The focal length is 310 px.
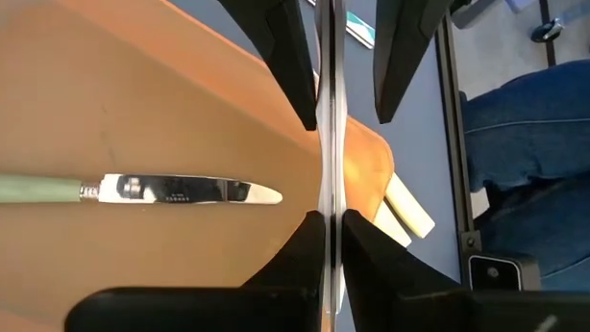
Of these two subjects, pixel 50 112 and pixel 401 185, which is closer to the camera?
pixel 50 112

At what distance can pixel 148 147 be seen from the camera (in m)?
0.203

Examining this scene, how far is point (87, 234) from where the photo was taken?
18.6 cm

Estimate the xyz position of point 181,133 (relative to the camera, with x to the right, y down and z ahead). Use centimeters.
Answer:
(-7.7, -2.2, 21.1)

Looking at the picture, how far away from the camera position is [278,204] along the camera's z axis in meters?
0.228

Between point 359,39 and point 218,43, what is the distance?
124 millimetres

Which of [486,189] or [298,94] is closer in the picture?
[298,94]

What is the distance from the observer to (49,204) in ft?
0.596

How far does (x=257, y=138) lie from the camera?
0.229 metres

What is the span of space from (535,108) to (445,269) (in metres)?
0.444

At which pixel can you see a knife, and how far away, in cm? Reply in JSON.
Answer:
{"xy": [174, 190], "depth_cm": 20.2}

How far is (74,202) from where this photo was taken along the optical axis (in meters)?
0.186

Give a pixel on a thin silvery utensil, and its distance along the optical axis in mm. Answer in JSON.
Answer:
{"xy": [327, 138], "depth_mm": 101}

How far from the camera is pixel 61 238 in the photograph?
7.13 inches

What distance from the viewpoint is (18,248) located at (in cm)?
17.4

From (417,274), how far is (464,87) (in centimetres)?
149.8

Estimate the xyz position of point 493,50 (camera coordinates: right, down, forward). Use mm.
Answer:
(929, -539, 1428)

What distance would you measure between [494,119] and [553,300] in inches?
24.79

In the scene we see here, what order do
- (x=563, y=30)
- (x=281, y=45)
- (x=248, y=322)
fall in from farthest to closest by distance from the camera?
(x=563, y=30) > (x=281, y=45) > (x=248, y=322)
